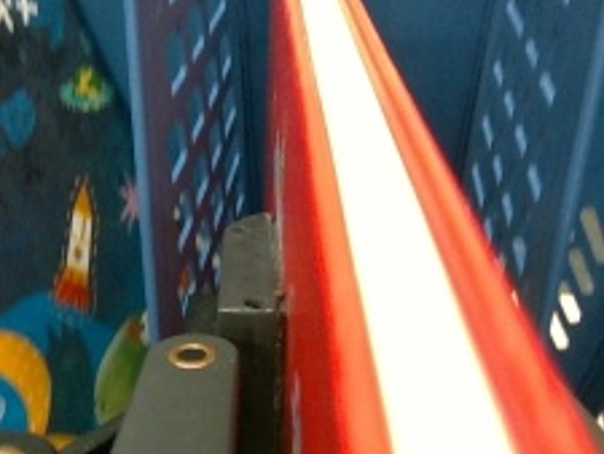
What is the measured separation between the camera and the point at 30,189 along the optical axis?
6.60 inches

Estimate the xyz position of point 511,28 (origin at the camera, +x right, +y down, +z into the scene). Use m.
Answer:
(0.056, -0.054, 0.161)

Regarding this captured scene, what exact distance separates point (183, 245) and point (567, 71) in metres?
0.092

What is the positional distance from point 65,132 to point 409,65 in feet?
0.383

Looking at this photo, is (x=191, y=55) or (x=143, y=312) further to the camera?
(x=143, y=312)

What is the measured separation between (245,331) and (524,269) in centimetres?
7.9

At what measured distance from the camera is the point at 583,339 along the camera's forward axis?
278 millimetres

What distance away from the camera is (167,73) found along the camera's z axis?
0.415 ft

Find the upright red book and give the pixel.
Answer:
(361, 307)

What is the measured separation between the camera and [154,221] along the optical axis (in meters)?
0.125

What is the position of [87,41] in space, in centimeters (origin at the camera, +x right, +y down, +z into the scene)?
(-7.6, -6.6, 20.0)

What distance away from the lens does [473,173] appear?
0.663 feet

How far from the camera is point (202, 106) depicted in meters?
0.157

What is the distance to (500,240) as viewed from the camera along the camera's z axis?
0.159 meters

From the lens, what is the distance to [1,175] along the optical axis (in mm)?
157

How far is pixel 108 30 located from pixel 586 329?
9.45 inches

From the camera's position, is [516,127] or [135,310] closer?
[516,127]
